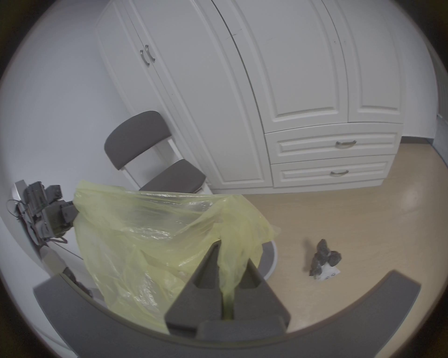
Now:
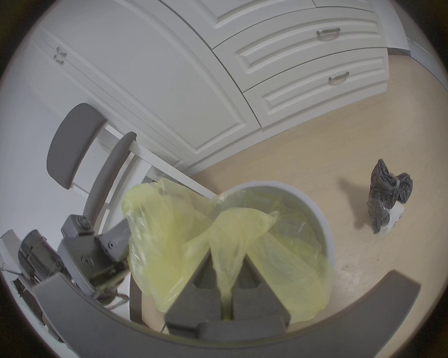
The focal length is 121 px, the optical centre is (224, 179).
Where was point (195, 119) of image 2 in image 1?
[234, 166]
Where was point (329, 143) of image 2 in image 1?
[311, 214]
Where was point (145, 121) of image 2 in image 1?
[199, 150]
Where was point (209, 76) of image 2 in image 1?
[255, 148]
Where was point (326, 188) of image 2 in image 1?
[296, 241]
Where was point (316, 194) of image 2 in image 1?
[288, 242]
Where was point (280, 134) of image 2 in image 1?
[284, 194]
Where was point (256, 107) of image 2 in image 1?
[275, 174]
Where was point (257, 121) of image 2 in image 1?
[272, 182]
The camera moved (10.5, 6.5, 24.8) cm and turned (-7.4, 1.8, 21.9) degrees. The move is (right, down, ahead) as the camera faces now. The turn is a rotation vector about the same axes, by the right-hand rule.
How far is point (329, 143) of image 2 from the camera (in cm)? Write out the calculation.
Match in image 1: (311, 214)
Lens distortion: too large to triangulate
Depth by eye: about 36.3 cm
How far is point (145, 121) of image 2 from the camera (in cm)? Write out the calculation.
Match in image 1: (199, 150)
Lens distortion: too large to triangulate
Depth by eye: about 44.8 cm
